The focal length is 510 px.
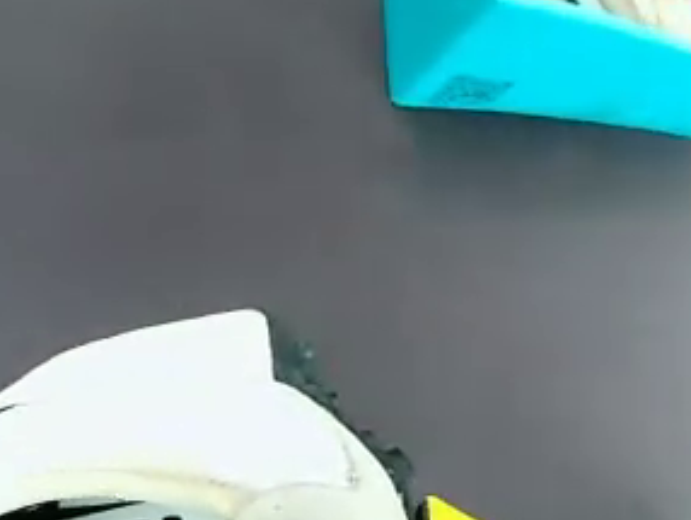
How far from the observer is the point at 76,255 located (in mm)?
275

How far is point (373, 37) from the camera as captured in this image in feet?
1.030

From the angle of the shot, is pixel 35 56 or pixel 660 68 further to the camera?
pixel 35 56

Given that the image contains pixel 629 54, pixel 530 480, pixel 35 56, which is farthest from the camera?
pixel 530 480

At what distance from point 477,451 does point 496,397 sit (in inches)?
1.54

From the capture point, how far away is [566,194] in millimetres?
339

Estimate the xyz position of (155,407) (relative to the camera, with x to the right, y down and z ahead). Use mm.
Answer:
(-34, 25, 84)

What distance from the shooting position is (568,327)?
33.5 cm

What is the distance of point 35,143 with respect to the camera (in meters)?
0.271

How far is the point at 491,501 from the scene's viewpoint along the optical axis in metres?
0.320

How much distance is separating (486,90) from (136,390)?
262 millimetres

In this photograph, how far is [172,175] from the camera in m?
0.288

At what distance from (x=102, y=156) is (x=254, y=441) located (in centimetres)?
25.8

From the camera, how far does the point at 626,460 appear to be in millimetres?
344

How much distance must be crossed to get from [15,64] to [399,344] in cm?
31.8

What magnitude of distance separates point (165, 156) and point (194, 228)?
0.157 feet

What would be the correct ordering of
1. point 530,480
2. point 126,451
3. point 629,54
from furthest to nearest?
point 530,480
point 629,54
point 126,451

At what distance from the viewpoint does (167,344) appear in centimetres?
12.4

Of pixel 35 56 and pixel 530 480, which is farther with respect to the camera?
pixel 530 480

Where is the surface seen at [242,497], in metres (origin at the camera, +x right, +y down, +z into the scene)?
(-0.016, 0.035, 0.069)

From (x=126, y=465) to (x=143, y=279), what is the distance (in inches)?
9.01

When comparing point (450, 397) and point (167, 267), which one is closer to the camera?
point (167, 267)

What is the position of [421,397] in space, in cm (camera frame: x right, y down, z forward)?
(4.8, 8.7, 31.3)
